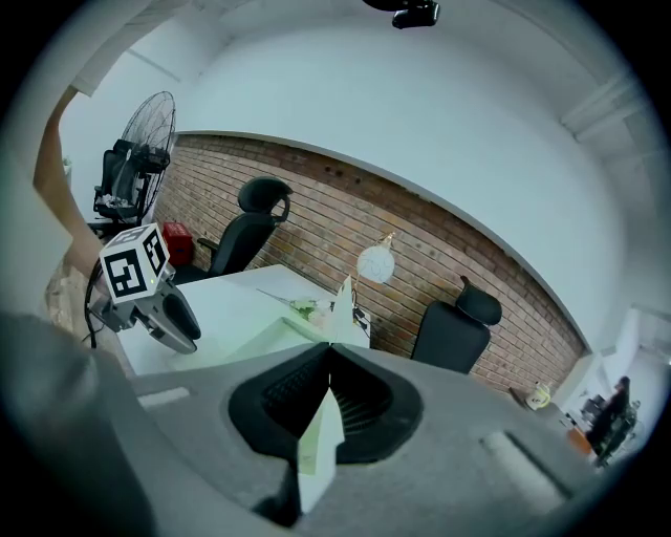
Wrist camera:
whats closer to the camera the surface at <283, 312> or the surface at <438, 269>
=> The surface at <283, 312>.
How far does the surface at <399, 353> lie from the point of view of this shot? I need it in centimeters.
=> 85.8 cm.
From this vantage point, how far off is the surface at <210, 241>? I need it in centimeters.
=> 94.7 cm.
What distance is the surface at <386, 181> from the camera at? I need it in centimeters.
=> 77.2 cm.
